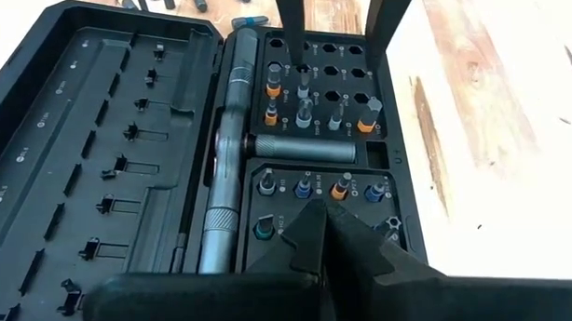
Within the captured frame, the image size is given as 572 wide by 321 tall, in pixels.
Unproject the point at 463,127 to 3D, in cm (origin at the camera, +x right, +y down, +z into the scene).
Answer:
(10.2, -1.9, 17.3)

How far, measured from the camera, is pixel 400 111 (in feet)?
0.57

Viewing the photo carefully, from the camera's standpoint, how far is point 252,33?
0.548 feet

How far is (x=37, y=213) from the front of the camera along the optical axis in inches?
4.75

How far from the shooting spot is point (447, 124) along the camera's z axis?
17.3 cm

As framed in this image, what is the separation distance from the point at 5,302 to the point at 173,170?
7.3 cm

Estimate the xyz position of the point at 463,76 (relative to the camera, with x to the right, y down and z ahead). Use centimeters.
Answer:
(11.4, -5.4, 19.4)

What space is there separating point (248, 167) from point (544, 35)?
0.25 metres

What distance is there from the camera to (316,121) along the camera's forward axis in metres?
0.15

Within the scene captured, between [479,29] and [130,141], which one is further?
[479,29]

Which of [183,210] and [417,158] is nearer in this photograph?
[183,210]

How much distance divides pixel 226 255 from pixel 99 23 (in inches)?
6.17

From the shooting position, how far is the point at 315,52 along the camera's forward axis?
176 millimetres

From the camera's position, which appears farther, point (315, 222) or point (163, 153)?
point (163, 153)

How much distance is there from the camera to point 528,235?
142 millimetres

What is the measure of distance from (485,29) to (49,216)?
0.947 ft

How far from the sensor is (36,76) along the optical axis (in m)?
0.15

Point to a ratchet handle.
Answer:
(230,162)
